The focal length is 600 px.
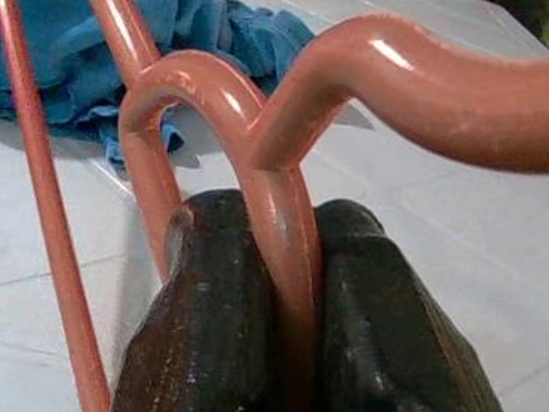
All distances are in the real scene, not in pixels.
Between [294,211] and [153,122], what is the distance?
0.05m

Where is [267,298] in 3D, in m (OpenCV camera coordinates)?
(-0.001, 0.010, 0.068)

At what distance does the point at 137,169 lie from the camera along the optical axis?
11.3cm

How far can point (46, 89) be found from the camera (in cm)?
27.4

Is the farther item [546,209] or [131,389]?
[546,209]

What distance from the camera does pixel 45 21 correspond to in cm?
26.8

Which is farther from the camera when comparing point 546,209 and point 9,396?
point 546,209

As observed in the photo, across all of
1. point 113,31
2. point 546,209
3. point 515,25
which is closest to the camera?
point 113,31

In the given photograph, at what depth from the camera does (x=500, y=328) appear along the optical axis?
22.8 centimetres

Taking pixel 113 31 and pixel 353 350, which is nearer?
pixel 353 350

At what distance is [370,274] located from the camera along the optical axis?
0.229 feet

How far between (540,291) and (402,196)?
2.99 inches

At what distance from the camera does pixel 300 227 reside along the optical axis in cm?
7.1

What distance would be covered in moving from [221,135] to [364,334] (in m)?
0.03

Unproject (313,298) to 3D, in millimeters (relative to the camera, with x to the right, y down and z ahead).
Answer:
(4, 11, 71)

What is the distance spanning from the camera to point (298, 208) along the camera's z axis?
0.07 metres

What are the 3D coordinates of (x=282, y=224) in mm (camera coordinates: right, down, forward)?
(1, 2, 71)

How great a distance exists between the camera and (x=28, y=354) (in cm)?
16.6

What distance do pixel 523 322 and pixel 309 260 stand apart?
190 millimetres

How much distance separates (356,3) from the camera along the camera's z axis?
64.8 centimetres

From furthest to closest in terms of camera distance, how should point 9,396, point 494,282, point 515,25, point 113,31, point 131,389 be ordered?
point 515,25, point 494,282, point 9,396, point 113,31, point 131,389

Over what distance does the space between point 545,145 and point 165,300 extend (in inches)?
1.58

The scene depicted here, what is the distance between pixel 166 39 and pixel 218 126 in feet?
0.78
